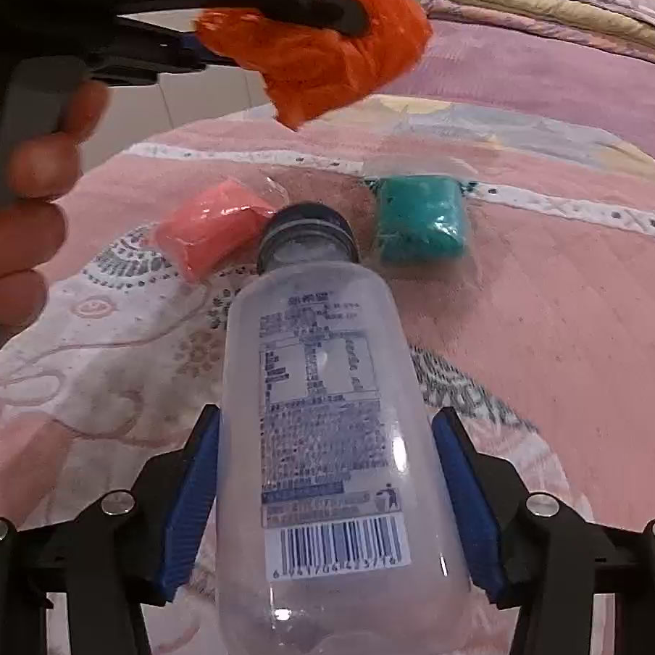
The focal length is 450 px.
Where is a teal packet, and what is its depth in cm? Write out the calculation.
Position in the image: (421, 219)
Edges: (377, 222), (466, 214)
Size in the image = √((466 - 377)² + (222 - 214)²) = 89 px
Actual size ≈ 3.9 cm
Distance from the camera = focal length · actual size / size in the image = 450 · 3.9 / 89 = 19.7 cm
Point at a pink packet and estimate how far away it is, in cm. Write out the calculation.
Position in the image: (211, 227)
Edges: (168, 259), (261, 195)
Size in the image = √((261 - 168)² + (259 - 195)²) = 113 px
Actual size ≈ 5.5 cm
Distance from the camera = focal length · actual size / size in the image = 450 · 5.5 / 113 = 21.9 cm
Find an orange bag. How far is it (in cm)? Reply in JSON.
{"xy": [327, 35], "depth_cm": 13.9}
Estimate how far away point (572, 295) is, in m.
0.171
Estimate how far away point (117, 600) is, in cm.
5.0
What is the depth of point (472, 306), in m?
0.177
